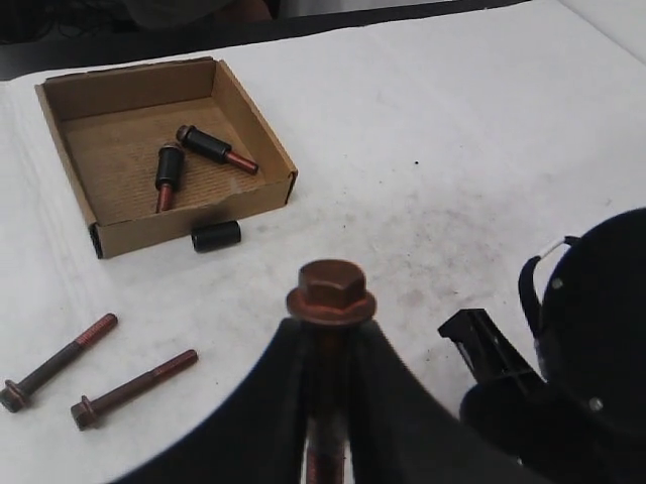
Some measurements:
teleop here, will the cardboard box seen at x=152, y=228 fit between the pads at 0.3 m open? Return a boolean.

true

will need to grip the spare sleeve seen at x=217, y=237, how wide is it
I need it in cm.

1.9 cm

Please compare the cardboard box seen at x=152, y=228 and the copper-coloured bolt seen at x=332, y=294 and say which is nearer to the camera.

the copper-coloured bolt

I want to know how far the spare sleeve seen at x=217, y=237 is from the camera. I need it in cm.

36.6 cm

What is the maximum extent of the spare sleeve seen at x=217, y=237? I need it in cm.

3.6 cm

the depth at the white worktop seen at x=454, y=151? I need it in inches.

20.0 in

